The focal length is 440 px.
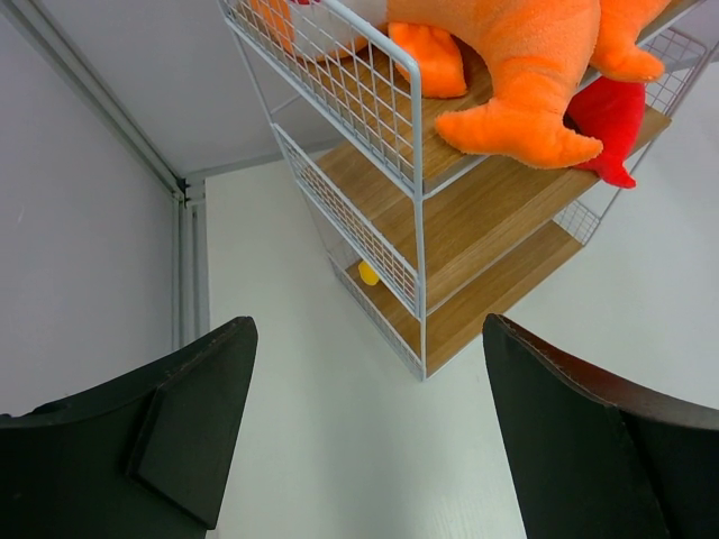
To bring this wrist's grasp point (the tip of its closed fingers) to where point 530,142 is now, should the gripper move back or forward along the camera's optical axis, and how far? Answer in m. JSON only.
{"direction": "forward", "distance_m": 0.033}

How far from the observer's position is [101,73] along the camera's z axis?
1.926 feet

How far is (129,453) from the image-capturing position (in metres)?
0.073

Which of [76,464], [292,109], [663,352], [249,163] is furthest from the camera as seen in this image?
[249,163]

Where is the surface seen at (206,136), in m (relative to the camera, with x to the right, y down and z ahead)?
(-0.260, -0.219, 0.714)

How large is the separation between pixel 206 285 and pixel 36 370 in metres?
0.278

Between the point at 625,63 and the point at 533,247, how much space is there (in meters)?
0.435

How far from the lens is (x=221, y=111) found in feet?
2.225

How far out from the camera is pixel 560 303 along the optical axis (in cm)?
59.2

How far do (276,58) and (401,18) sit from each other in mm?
94

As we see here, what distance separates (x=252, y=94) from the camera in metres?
0.659

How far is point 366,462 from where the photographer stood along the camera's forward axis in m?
0.536

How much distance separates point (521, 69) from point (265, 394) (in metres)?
0.520

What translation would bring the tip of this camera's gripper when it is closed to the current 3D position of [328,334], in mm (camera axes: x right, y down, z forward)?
(-52, 70, 465)

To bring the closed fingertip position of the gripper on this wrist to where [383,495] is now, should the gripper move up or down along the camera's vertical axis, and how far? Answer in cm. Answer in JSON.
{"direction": "down", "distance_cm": 24.9}

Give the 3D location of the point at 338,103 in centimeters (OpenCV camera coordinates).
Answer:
(-1.4, -8.7, 22.8)

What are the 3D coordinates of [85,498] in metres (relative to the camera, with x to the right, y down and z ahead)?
(-0.041, 0.034, 0.064)

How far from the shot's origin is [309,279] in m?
0.655

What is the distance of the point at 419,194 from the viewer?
204mm

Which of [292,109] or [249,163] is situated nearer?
[292,109]

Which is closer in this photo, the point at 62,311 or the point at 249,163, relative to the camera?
the point at 62,311

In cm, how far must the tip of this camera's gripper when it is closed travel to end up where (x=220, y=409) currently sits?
5.5

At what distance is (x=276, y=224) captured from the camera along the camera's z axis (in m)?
0.703

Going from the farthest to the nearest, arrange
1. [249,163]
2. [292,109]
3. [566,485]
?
[249,163] > [292,109] > [566,485]

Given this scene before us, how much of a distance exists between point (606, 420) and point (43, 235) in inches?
21.64

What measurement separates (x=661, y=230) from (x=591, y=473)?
672 mm
